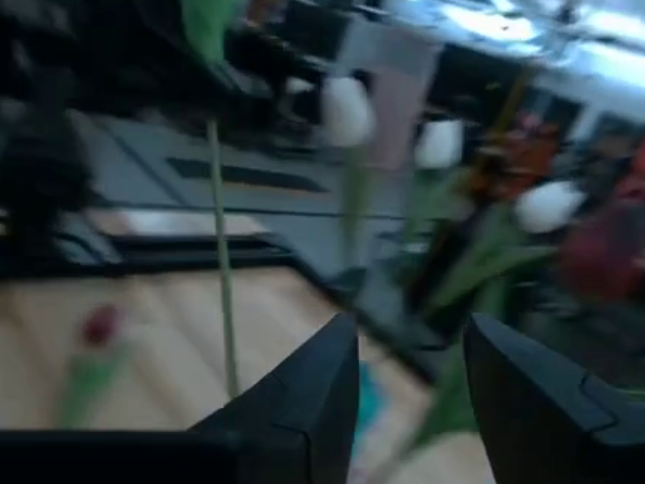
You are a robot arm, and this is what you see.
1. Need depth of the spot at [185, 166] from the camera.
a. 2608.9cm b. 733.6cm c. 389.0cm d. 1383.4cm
c. 389.0cm
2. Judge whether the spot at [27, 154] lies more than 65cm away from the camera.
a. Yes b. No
b. No
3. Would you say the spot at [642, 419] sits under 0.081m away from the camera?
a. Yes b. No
a. Yes
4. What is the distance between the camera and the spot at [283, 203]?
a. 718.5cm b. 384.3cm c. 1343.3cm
b. 384.3cm
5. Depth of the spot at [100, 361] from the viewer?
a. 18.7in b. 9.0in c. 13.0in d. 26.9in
a. 18.7in
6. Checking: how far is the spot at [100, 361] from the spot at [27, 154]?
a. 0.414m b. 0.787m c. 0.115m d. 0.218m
d. 0.218m
